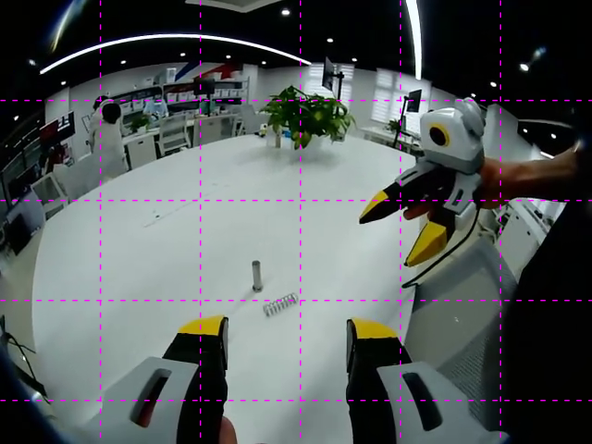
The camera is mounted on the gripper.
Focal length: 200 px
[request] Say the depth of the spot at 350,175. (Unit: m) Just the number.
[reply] 0.737
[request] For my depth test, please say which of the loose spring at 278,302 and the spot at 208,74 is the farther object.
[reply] spot at 208,74
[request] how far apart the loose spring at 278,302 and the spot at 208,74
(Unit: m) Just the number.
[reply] 6.627
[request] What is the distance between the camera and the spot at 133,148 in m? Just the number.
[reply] 1.834
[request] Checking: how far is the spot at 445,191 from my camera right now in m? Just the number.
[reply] 0.177
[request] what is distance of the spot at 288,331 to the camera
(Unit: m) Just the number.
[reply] 0.238
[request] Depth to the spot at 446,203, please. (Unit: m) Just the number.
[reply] 0.151
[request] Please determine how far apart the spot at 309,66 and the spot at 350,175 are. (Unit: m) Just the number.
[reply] 6.417
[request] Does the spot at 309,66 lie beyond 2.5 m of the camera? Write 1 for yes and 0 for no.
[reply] 1
